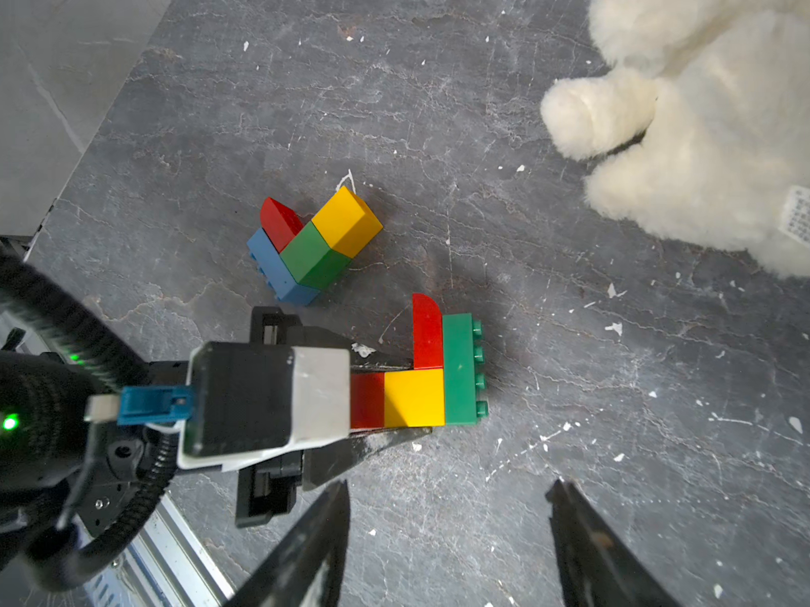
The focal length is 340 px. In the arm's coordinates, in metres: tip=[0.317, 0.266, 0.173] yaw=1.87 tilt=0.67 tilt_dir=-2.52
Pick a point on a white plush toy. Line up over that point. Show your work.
White plush toy: pixel (768, 93)
Spot straight below the gripper: (510, 417)
Error right in the image ≈ 0.108 m
Error up in the image ≈ 0.126 m
Image right, in the arm's axes = (cos(yaw), sin(yaw)) = (cos(1.87), sin(1.87)) = (-0.295, 0.956)
Image up, in the arm's axes = (-sin(yaw), cos(yaw)) = (-0.956, -0.295)
Move = error right * image right + error up * image up = 0.108 * (-0.295, 0.956) + 0.126 * (-0.956, -0.295) = (-0.152, 0.066) m
Target = tip + move = (0.317, 0.266) + (-0.152, 0.066) = (0.165, 0.332) m
Length of the move = sqrt((-0.152)^2 + 0.066^2) = 0.166 m
Already lined up (within 0.02 m)? 0.166 >= 0.02, so no
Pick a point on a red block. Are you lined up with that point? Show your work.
Red block: pixel (282, 224)
Spot straight below the gripper: (510, 417)
Error right in the image ≈ -0.180 m
Error up in the image ≈ 0.141 m
Image right, in the arm's axes = (cos(yaw), sin(yaw)) = (cos(1.87), sin(1.87)) = (-0.295, 0.956)
Image up, in the arm's axes = (-sin(yaw), cos(yaw)) = (-0.956, -0.295)
Move = error right * image right + error up * image up = -0.180 * (-0.295, 0.956) + 0.141 * (-0.956, -0.295) = (-0.082, -0.214) m
Target = tip + move = (0.317, 0.266) + (-0.082, -0.214) = (0.235, 0.052) m
Length of the move = sqrt((-0.082)^2 + (-0.214)^2) = 0.229 m
Lined up (within 0.02 m)? 0.229 >= 0.02, so no
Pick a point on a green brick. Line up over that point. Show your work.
Green brick: pixel (316, 264)
Spot straight below the gripper: (510, 417)
Error right in the image ≈ -0.147 m
Error up in the image ≈ 0.107 m
Image right, in the arm's axes = (cos(yaw), sin(yaw)) = (cos(1.87), sin(1.87)) = (-0.295, 0.956)
Image up, in the arm's axes = (-sin(yaw), cos(yaw)) = (-0.956, -0.295)
Move = error right * image right + error up * image up = -0.147 * (-0.295, 0.956) + 0.107 * (-0.956, -0.295) = (-0.059, -0.172) m
Target = tip + move = (0.317, 0.266) + (-0.059, -0.172) = (0.258, 0.094) m
Length of the move = sqrt((-0.059)^2 + (-0.172)^2) = 0.182 m
Already lined up (within 0.02 m)? 0.182 >= 0.02, so no
